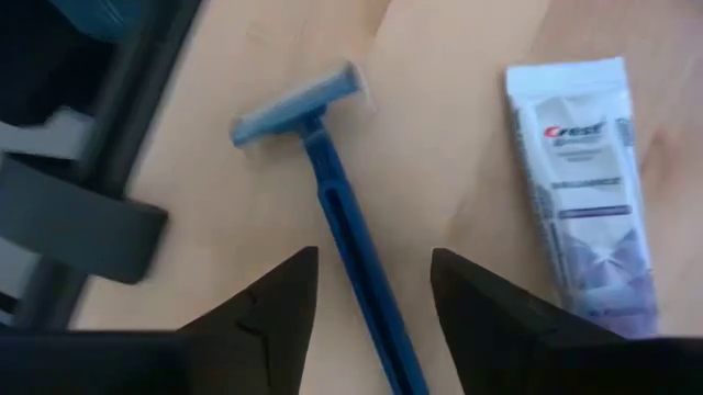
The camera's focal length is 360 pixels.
(1) For someone being photographed and looking back at this camera, is the toothpaste tube on their left or right?
Solution: left
(2) Suppose a toy car drives from the toothpaste tube straight to the photo's left side. Does it have to cross the middle of the photo?
Solution: yes
